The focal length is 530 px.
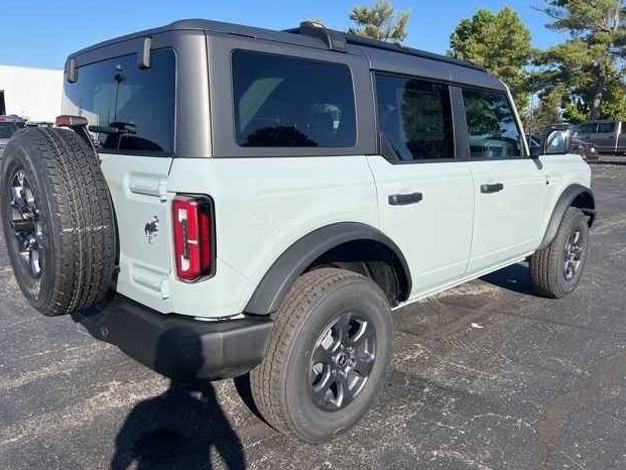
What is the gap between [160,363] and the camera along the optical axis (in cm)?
232

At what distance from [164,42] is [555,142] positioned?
3459 millimetres

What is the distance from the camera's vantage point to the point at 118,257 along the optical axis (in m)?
2.63

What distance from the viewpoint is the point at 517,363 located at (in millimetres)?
3642

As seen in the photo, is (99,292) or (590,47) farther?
(590,47)

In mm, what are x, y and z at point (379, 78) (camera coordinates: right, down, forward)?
(382, -901, 3063)

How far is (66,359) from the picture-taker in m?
3.64

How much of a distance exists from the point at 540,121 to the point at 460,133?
38384mm

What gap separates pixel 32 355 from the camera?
3694mm

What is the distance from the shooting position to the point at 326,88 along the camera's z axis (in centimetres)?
278

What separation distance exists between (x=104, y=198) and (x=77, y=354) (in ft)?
5.82

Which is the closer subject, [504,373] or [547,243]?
[504,373]

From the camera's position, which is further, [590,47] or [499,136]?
[590,47]

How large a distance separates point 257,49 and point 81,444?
2115mm

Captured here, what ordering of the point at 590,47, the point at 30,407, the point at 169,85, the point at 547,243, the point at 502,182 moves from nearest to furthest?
the point at 169,85, the point at 30,407, the point at 502,182, the point at 547,243, the point at 590,47

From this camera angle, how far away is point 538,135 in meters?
4.62

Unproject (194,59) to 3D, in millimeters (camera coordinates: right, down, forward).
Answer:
(-502, -743, 2249)

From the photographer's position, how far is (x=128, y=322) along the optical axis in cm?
248

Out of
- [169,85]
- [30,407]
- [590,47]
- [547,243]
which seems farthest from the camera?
[590,47]

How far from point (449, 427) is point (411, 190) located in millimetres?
1314

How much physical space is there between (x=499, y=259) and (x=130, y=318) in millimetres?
2802

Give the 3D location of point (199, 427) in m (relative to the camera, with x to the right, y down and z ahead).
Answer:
(-0.61, 1.03, 2.85)

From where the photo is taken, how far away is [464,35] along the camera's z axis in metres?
47.4
